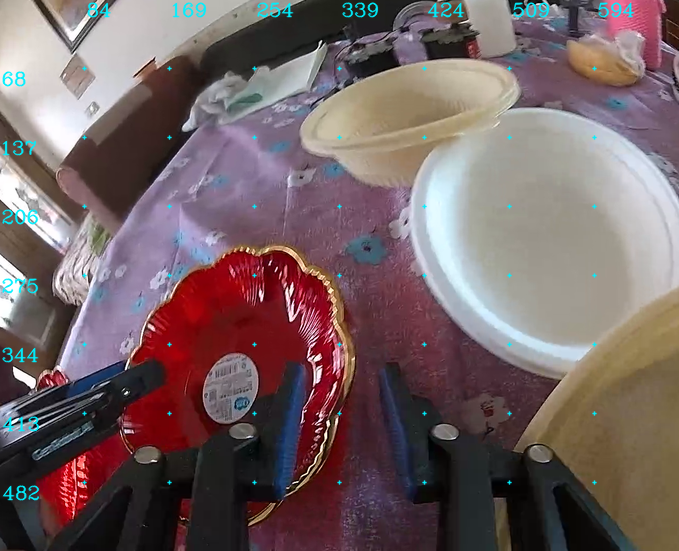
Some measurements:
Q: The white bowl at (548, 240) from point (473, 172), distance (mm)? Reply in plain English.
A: The distance separating the white bowl at (548, 240) and point (473, 172) is roughly 58 millimetres.
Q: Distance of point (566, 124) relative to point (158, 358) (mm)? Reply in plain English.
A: The distance from point (158, 358) to point (566, 124) is 283 millimetres.
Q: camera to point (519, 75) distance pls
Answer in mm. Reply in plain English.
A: Along the camera's viewing axis, point (519, 75) is 239 millimetres out.
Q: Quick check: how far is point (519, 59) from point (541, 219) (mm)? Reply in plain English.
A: A string stretched from point (519, 59) to point (541, 219) would measure 262 millimetres.
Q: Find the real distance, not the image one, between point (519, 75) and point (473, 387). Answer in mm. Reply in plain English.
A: The 3D distance between point (519, 75) and point (473, 387) comes to 305 millimetres.
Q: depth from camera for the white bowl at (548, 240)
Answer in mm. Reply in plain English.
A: By my estimate, the white bowl at (548, 240) is 146 millimetres from the camera.
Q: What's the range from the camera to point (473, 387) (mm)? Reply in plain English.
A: The range from the camera to point (473, 387) is 124 millimetres.
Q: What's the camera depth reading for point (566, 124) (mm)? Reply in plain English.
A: Point (566, 124) is at a depth of 121 millimetres.
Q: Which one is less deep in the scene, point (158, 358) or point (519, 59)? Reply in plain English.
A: Checking point (158, 358) against point (519, 59), the one with less depth is point (158, 358).
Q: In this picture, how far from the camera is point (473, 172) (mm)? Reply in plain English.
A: In camera coordinates, point (473, 172) has a depth of 137 millimetres.
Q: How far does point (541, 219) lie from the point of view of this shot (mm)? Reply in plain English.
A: The camera is separated from point (541, 219) by 151 millimetres.
